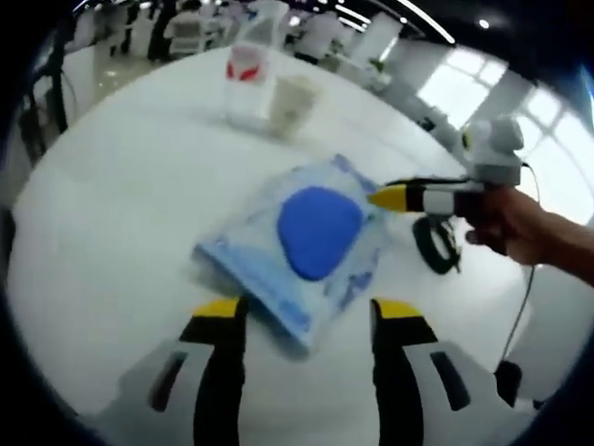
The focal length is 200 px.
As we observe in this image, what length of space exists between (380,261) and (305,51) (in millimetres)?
2675

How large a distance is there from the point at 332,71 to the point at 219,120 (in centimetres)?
300.4

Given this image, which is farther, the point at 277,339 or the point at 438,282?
the point at 438,282

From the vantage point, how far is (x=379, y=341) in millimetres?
74

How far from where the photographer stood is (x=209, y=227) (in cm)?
15.0

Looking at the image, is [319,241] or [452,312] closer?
[319,241]

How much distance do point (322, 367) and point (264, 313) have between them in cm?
6.2

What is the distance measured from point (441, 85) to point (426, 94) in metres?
0.41

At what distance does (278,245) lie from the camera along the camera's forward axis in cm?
15.4

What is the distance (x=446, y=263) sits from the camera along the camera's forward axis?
0.773 ft

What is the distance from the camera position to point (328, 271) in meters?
0.16

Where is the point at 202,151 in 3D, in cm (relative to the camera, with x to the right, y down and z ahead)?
(-10.4, -7.7, 19.0)

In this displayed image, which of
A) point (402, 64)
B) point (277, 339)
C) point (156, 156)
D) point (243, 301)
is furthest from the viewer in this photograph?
point (402, 64)

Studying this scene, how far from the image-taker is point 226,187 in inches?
7.00

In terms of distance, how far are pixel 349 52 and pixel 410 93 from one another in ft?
5.21

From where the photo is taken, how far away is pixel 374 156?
34.5 centimetres

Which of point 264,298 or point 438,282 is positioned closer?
point 264,298

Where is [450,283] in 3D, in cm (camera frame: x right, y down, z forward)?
(24.0, 9.7, 23.3)

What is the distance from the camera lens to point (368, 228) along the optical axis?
0.21 metres

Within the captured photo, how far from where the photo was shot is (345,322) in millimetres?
148

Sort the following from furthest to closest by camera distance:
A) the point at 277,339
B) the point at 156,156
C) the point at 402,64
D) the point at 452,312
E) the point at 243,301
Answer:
the point at 402,64 → the point at 452,312 → the point at 156,156 → the point at 277,339 → the point at 243,301

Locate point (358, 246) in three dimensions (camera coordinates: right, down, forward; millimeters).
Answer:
(60, 23, 190)

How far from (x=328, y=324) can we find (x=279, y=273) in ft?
0.19
